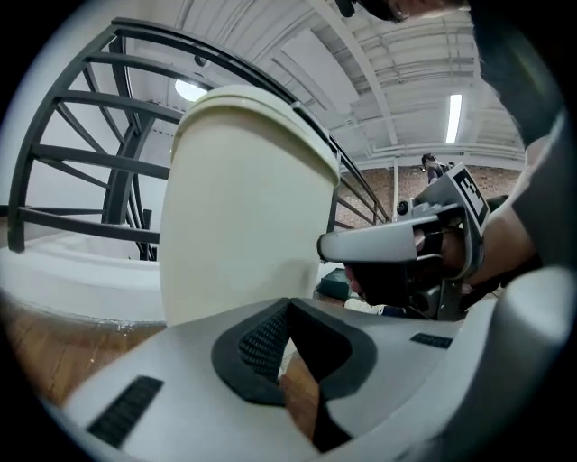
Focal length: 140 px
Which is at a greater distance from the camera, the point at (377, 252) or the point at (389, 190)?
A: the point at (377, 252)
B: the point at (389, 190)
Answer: B
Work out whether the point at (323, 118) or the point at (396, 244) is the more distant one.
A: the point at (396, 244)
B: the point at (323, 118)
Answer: B
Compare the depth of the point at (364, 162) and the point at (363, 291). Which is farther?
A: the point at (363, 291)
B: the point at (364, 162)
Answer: B
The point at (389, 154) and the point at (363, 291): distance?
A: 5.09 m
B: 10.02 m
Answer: A
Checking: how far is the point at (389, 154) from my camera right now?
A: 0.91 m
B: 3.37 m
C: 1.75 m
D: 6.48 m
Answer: B
